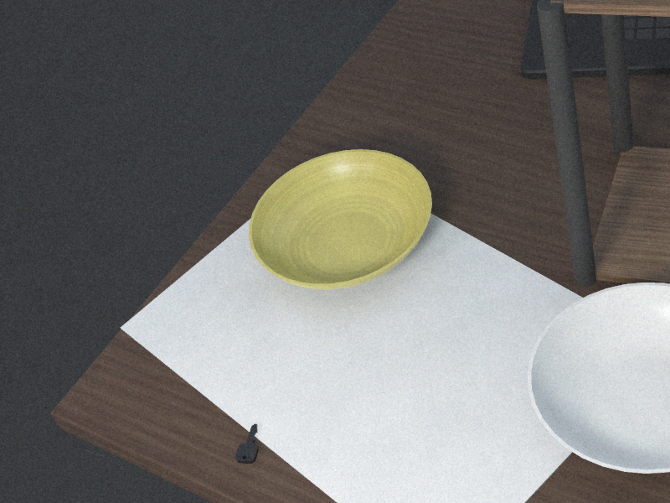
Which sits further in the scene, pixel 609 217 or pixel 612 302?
pixel 609 217

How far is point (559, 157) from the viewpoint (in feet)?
3.25

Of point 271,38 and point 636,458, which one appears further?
point 271,38

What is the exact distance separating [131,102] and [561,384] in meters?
1.88

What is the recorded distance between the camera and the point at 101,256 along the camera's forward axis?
2.41m

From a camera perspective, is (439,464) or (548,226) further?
(548,226)

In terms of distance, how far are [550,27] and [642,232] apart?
11.49 inches

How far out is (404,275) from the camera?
1156 millimetres

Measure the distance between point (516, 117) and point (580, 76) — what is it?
0.276ft

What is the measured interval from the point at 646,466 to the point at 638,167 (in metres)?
0.34

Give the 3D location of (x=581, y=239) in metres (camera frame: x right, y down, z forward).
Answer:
(0.211, -0.010, 1.054)

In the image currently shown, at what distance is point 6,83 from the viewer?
2.89 meters

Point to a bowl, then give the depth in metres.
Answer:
[340,219], 1.221 metres

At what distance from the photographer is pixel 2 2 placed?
3.14 meters

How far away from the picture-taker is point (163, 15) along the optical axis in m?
2.93

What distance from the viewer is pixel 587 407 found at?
1007 millimetres

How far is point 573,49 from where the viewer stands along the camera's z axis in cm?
130.2

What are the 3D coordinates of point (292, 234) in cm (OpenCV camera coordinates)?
(-4.2, -1.7, 121.5)
